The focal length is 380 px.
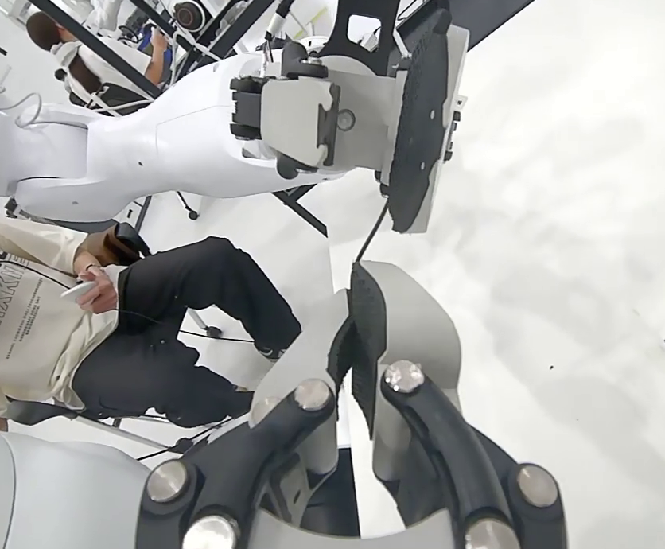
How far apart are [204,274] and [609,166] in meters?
0.769

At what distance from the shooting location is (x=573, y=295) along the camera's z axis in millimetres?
229

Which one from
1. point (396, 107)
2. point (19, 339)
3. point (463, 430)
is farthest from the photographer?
point (19, 339)

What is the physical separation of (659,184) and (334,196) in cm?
31.9

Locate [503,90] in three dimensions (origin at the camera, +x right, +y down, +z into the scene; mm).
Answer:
(163, -173, 348)

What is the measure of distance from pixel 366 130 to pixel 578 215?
0.178m

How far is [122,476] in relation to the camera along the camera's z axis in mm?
368

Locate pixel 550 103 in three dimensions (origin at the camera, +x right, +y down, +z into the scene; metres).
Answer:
(0.184, -0.143, 0.305)

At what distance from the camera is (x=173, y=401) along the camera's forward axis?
2.618ft

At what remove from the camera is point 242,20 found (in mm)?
661

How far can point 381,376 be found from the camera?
0.275 ft

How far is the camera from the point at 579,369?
0.210 m

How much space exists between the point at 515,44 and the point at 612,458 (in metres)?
0.379

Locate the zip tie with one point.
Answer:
(370,232)

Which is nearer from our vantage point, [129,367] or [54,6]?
[54,6]

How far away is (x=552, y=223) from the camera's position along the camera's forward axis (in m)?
0.259

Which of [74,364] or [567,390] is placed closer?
[567,390]

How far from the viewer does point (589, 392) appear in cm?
20.2
